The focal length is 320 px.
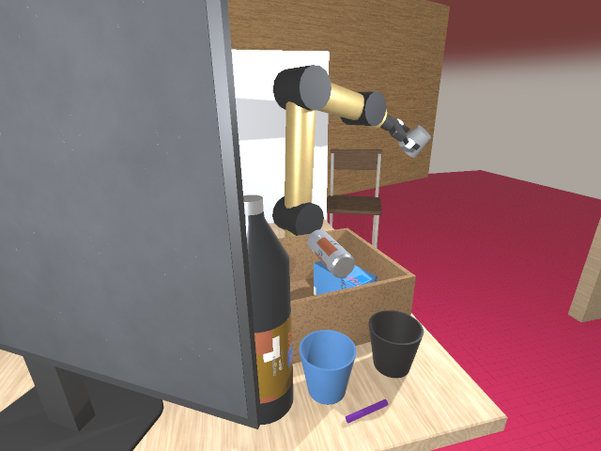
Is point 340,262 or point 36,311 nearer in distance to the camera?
point 36,311

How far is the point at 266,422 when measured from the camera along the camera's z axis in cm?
43.8

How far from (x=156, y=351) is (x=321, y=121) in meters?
0.963

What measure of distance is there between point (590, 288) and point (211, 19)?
233.8cm

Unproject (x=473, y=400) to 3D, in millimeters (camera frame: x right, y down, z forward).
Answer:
(256, 258, 469)

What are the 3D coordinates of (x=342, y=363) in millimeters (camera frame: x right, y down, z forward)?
(66, 216, 499)

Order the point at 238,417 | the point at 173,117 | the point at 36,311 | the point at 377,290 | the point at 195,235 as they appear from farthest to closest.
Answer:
the point at 377,290, the point at 36,311, the point at 238,417, the point at 195,235, the point at 173,117

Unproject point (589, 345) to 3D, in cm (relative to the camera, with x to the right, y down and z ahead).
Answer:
(150.7, 62.5, 166.0)

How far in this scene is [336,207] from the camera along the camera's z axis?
2.434 meters

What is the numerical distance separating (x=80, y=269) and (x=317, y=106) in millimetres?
617

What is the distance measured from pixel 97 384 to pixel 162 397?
261mm

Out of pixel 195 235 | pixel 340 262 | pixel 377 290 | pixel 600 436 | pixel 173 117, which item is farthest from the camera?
pixel 600 436

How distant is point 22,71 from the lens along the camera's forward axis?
9.11 inches

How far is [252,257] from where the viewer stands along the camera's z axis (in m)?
0.359

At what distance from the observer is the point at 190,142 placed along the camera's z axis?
0.208m

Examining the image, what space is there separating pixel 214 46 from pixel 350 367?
420mm

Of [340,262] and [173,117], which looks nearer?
[173,117]

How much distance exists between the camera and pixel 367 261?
71.2 cm

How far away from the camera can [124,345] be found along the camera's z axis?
0.307m

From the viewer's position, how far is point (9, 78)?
237 millimetres

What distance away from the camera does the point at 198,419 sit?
44.8cm

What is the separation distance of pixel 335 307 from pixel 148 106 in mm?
420

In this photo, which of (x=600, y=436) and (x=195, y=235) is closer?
(x=195, y=235)
